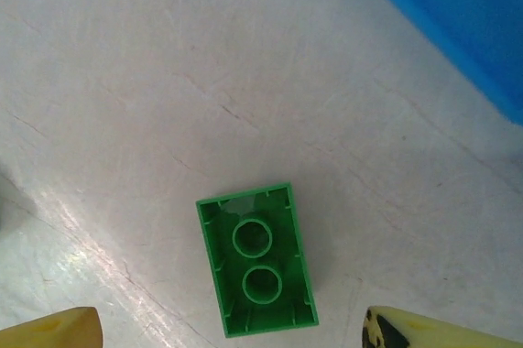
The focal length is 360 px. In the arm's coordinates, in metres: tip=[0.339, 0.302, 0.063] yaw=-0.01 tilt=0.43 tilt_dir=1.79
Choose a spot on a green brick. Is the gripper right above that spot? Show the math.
Green brick: pixel (257, 258)
Going straight down, the gripper lands at: (240, 287)
Gap right in the image ~ 0.006 m
Gap up in the image ~ 0.009 m
Image right, in the arm's axes = (cos(yaw), sin(yaw)) = (cos(-0.01), sin(-0.01)) = (1.000, -0.010)
Image up, in the arm's axes = (-sin(yaw), cos(yaw)) = (0.010, 1.000)
Move = gap right * image right + gap up * image up = 0.006 * (1.000, -0.010) + 0.009 * (0.010, 1.000) = (0.006, 0.009) m
Target = tip + move = (0.339, 0.302) + (0.006, 0.009) = (0.345, 0.311) m
Distance to move = sqrt(0.006**2 + 0.009**2) = 0.011 m
Lined up (within 0.02 m)? 0.011 < 0.02, so yes
